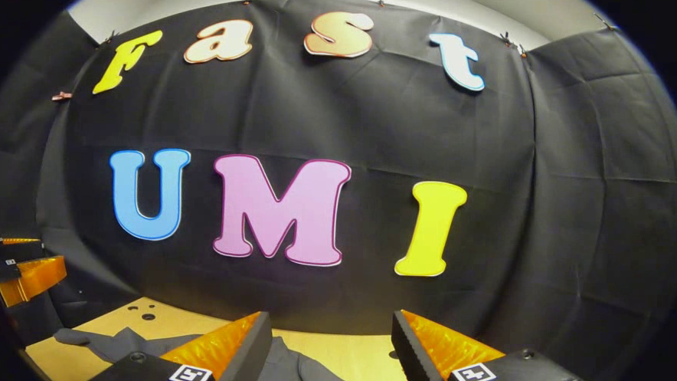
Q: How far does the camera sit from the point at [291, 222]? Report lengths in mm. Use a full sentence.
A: In this image, the depth of the point at [291, 222] is roughly 607 mm.
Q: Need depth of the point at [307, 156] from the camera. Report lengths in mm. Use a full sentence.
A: The picture puts the point at [307, 156] at a depth of 616 mm.
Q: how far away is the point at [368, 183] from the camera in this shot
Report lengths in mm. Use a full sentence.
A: The point at [368, 183] has a depth from the camera of 623 mm.
